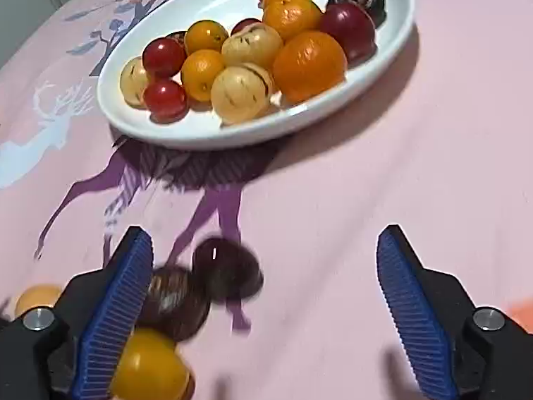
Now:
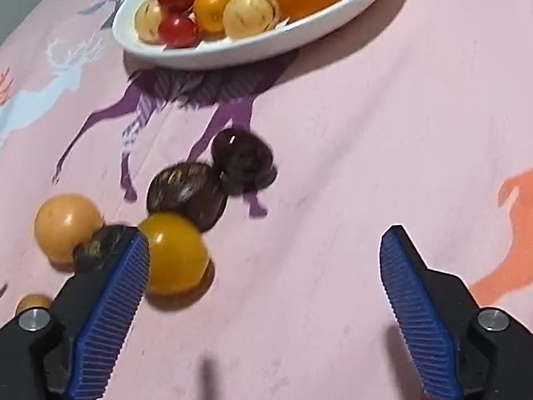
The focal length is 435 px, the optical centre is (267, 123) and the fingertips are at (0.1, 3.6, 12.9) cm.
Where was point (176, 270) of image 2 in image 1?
[153, 390]
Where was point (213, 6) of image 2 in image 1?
[202, 75]
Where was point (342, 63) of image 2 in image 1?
[341, 150]
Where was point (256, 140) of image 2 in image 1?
[242, 251]
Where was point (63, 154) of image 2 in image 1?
[46, 227]
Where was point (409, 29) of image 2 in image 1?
[417, 106]
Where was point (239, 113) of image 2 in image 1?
[225, 205]
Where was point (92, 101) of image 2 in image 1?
[76, 165]
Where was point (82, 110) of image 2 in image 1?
[65, 176]
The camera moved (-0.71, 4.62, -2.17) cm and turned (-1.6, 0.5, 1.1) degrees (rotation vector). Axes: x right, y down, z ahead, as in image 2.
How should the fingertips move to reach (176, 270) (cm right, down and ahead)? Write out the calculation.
Match in image 1: (153, 390)
Lens distortion: too large to triangulate
Depth ≈ 17.3 cm
Right of the camera ≈ -3.8 cm
Down from the camera ≈ 6.2 cm
From the fingertips = (right, down, depth) - fingertips = (-3.8, 6.2, 17.3) - (0.1, 3.6, 12.9) = (-3.9, 2.6, 4.4) cm
Between the fingers? no
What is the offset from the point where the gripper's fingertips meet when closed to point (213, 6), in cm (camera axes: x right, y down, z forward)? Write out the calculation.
Match in image 1: (202, 75)
Lens distortion: small
Corrected for the turn = (202, 75) rotated by (1.6, -0.5, -1.1) degrees = (197, 64)
Parallax in y = 64 - 6 = 58 px
Pixels from centre = 64 - 123 = -59 px
Depth = (focal length × move down - pixels from centre × move ahead) / parallax = (435 × 4.62 - (-59) × (-2.17)) / 58 = (2009.7 - 128.03) / 58 = 1881.67 / 58 = 32.4 cm
Right of the camera ≈ -4.1 cm
Down from the camera ≈ -9.0 cm
From the fingertips = (right, down, depth) - fingertips = (-4.1, -9.0, 32.4) - (0.1, 3.6, 12.9) = (-4.2, -12.6, 19.5) cm
Between the fingers? no
